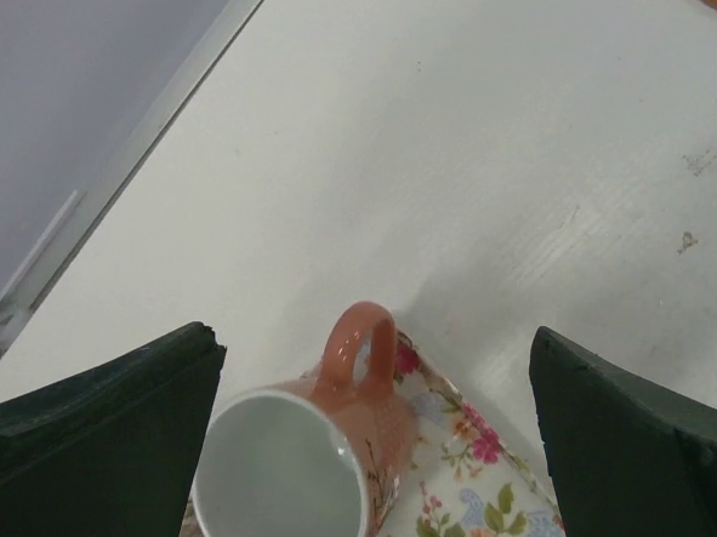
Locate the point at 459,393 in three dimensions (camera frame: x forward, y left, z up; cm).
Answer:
(26.8, -5.2, -6.5)

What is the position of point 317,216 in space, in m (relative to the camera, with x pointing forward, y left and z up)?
(0.321, 0.024, 0.031)

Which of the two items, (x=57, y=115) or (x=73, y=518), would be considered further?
(x=57, y=115)

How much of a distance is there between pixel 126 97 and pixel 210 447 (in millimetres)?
279

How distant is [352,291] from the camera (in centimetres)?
31.0

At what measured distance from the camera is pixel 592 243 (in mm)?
255

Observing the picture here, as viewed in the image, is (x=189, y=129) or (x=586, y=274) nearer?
(x=586, y=274)

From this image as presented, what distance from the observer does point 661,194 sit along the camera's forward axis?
9.57 inches

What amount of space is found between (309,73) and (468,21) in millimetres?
100

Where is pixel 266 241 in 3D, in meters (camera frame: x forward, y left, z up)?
(0.336, 0.058, 0.017)

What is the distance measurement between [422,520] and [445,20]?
0.278 metres

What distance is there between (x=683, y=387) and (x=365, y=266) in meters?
0.174

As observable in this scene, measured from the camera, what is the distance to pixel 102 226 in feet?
1.300

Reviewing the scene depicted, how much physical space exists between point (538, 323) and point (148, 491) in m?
0.209

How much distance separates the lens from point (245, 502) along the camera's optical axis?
231 mm

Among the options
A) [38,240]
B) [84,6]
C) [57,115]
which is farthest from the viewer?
[38,240]

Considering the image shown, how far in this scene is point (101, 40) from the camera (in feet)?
1.120

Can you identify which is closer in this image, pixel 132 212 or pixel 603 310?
pixel 603 310

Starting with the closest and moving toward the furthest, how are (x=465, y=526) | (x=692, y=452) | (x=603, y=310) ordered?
1. (x=692, y=452)
2. (x=603, y=310)
3. (x=465, y=526)

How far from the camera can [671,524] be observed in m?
0.070

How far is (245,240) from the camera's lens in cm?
34.3

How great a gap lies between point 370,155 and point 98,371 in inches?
8.89

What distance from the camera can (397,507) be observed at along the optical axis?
29.3cm
